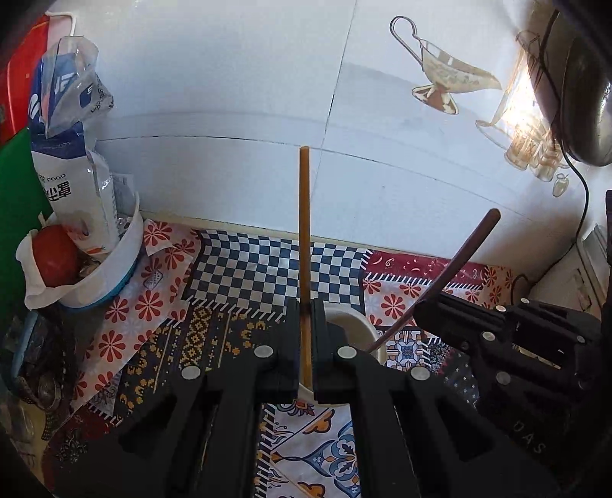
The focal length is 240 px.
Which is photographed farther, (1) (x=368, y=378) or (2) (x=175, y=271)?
(2) (x=175, y=271)

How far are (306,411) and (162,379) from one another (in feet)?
0.56

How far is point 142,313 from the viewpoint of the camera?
23.1 centimetres

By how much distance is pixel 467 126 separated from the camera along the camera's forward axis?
7.23 inches

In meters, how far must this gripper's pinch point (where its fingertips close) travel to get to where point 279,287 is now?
0.19

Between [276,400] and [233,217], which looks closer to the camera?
[276,400]

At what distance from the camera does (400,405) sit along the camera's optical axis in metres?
0.06

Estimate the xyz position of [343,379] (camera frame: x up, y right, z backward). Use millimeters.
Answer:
(-44, 12, -69)

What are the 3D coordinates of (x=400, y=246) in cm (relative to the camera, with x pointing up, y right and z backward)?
(0.1, 14.0, -33.0)

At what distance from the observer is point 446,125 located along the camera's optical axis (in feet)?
0.62

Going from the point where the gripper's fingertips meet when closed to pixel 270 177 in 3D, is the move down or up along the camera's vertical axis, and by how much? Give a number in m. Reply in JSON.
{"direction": "up", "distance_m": 0.114}

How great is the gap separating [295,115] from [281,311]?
0.750ft

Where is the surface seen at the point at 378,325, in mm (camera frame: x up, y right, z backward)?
(-108, 98, -300)

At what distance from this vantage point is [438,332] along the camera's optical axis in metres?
0.10

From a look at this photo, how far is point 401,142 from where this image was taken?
0.21 metres

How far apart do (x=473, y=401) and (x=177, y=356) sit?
0.42 m

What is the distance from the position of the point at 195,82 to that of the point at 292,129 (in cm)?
11.5

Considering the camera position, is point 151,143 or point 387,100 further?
point 151,143

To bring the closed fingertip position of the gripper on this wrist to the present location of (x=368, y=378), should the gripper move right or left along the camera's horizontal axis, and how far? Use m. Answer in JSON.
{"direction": "right", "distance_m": 0.020}

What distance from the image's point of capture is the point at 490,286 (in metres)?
0.35

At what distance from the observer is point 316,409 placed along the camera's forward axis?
21.9cm

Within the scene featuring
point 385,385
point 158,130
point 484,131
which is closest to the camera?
point 385,385

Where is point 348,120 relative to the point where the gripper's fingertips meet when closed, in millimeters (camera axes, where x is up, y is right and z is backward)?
(158, 41, -73)

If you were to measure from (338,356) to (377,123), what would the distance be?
0.21 m

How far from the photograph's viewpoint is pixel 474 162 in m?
0.21

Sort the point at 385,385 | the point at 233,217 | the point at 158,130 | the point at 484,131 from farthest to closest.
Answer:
the point at 233,217
the point at 158,130
the point at 484,131
the point at 385,385

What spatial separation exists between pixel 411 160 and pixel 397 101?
70 millimetres
